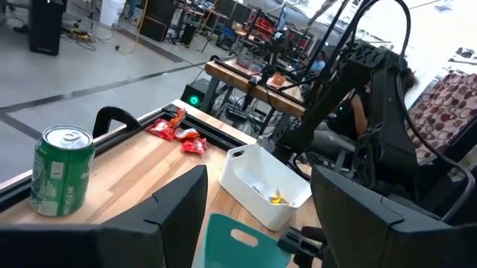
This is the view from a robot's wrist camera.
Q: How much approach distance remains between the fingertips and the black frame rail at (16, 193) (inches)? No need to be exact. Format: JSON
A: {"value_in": 7}
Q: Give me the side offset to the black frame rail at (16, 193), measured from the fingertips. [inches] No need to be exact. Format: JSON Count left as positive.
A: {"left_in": 13}
